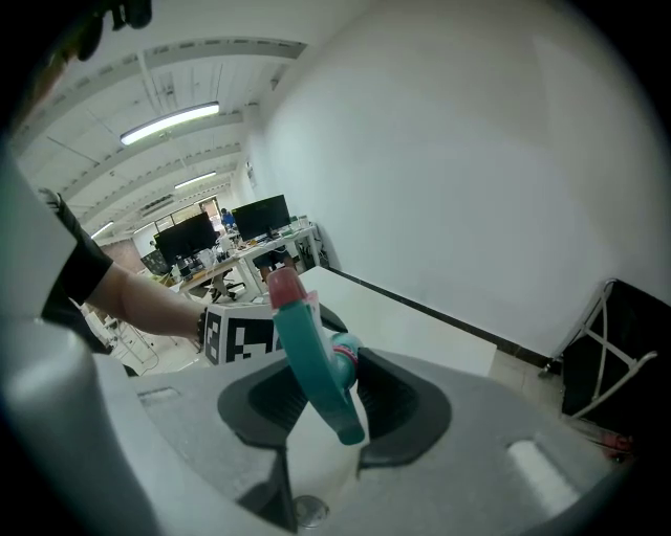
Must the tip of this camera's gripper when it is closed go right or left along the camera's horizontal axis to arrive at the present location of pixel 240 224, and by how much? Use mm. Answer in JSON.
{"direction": "left", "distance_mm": 991}

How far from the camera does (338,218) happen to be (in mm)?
1608

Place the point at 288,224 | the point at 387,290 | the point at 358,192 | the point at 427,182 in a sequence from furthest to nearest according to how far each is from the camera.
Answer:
the point at 288,224 → the point at 387,290 → the point at 358,192 → the point at 427,182

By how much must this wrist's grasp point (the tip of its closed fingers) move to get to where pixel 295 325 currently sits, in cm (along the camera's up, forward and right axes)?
(2.9, -4.4, -1.0)

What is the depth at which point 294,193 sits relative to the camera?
6.652 feet

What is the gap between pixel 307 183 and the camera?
171.8 cm

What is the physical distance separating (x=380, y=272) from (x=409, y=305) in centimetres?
41.1

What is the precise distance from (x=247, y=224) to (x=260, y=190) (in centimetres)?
131.7

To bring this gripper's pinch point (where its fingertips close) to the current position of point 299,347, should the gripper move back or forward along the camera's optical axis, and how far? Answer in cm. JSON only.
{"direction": "back", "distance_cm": 4.4}

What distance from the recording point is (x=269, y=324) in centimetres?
15.3

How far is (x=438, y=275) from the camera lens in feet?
3.415

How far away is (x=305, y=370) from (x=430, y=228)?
112.8 cm

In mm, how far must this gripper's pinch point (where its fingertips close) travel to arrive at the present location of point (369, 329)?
363

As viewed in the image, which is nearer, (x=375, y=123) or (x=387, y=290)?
(x=375, y=123)

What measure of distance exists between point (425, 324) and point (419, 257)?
82.7 centimetres

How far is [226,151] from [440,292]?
478.7 cm

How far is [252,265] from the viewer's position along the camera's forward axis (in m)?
1.472

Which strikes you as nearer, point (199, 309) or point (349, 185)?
point (199, 309)

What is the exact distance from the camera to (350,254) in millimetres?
1729

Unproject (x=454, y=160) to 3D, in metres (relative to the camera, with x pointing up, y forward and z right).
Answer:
(0.578, 0.639, 0.635)

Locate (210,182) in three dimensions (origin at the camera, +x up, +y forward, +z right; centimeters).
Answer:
(283.9, 407.1, -419.5)

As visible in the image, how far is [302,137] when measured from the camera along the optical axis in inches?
55.22

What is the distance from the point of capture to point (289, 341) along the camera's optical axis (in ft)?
0.204

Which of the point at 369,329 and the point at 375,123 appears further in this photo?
the point at 375,123

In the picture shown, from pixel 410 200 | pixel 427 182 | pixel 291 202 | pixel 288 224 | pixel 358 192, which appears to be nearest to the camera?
pixel 427 182

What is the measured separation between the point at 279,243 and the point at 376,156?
122.0cm

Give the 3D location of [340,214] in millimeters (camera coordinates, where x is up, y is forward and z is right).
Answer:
(545, 1555, 37)
